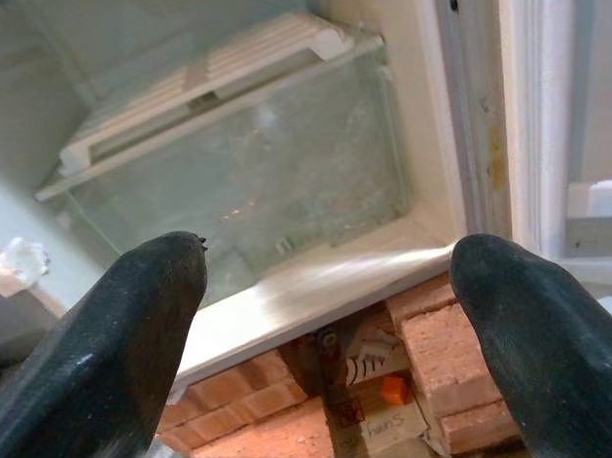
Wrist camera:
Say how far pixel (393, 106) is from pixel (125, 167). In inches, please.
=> 11.4 inches
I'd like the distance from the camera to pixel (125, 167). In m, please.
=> 0.404 meters
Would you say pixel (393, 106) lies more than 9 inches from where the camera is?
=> yes
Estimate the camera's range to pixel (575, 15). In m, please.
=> 0.193 meters
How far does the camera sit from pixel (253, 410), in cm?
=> 55.3 centimeters
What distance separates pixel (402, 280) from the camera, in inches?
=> 18.1 inches
